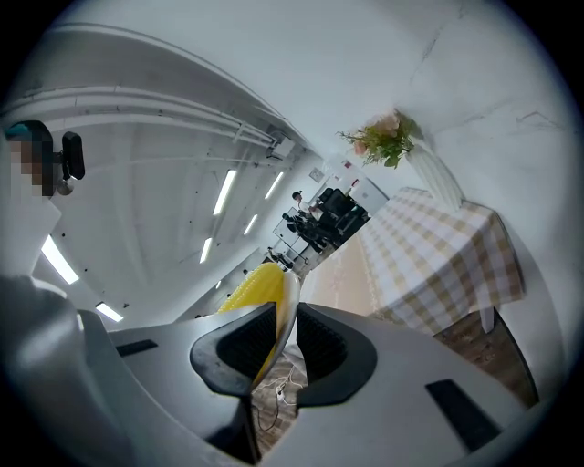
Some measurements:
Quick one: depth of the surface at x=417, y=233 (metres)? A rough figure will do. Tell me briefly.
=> Close to 0.3 m.
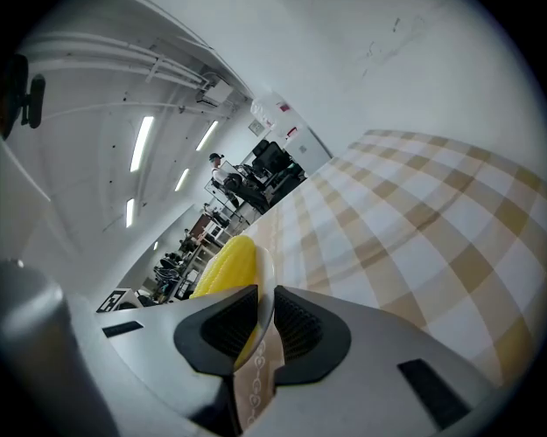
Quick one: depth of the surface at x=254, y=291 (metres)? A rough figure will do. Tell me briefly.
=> Close to 0.1 m.
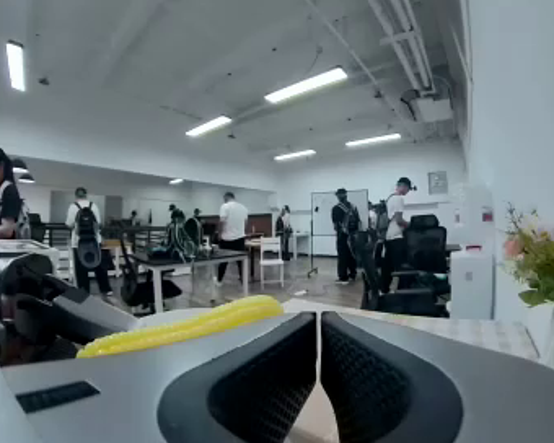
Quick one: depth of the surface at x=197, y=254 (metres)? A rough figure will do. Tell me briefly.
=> Close to 2.4 m.
